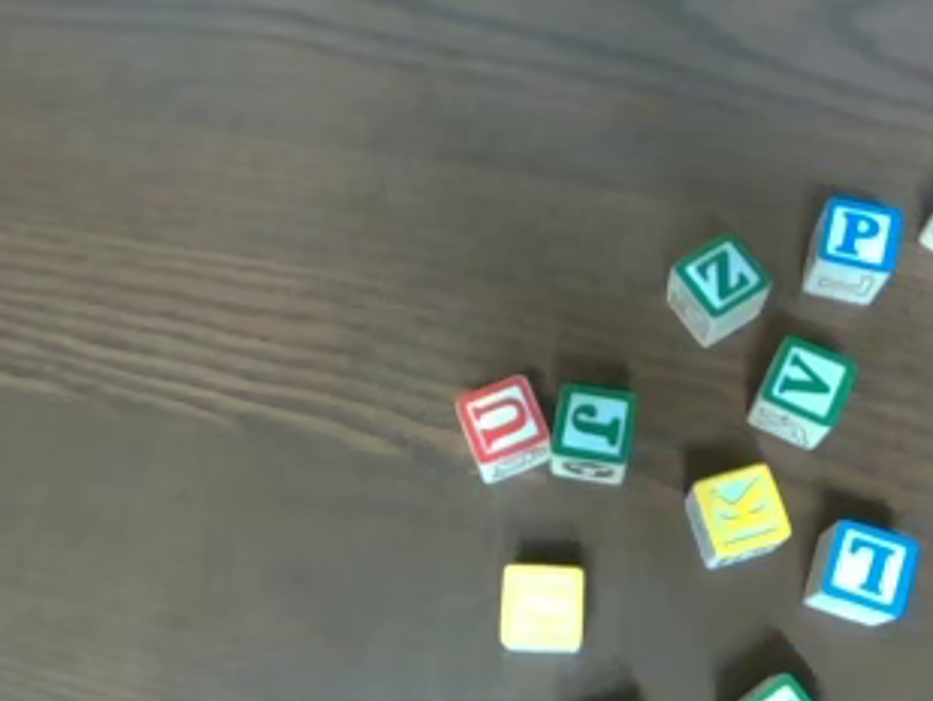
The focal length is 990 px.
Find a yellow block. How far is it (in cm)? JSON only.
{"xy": [545, 587], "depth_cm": 37.2}
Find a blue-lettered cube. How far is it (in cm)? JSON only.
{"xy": [859, 225], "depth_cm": 40.0}
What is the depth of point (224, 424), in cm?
43.3
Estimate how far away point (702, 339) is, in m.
0.419
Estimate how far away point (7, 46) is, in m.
0.500
